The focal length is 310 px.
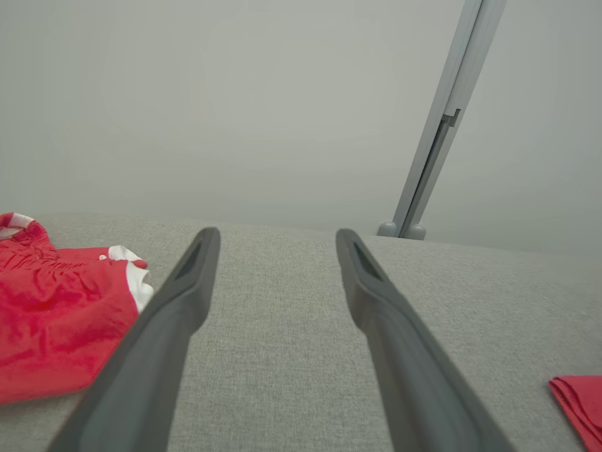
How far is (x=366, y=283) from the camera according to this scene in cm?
8.0

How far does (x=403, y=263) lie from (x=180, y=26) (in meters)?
0.54

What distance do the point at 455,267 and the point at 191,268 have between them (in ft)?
1.17

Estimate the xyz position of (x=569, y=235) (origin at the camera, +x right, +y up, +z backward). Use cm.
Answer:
(65.5, -2.2, -75.7)

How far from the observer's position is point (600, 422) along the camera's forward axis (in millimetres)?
204

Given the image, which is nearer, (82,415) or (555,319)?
(82,415)

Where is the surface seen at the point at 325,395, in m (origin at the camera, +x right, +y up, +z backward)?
(0.016, -0.113, -0.206)

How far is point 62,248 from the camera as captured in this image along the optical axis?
315mm

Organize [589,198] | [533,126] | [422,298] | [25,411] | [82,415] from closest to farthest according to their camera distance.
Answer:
[82,415] → [25,411] → [422,298] → [533,126] → [589,198]

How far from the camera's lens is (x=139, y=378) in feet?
0.19

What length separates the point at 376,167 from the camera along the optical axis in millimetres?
661

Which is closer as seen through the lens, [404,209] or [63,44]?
[63,44]

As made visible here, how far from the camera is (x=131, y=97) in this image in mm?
570

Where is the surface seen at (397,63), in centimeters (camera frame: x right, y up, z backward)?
(17.5, 29.6, -55.5)

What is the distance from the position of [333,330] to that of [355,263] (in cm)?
18.5

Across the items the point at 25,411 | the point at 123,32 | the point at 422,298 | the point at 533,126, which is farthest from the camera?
the point at 533,126

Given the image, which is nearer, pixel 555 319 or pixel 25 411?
pixel 25 411

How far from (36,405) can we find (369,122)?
0.61m

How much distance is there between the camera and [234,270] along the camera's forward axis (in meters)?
0.31

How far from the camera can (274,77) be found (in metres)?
0.56

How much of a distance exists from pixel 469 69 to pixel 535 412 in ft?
1.86

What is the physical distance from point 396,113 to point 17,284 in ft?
2.01

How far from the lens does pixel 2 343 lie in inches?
6.98
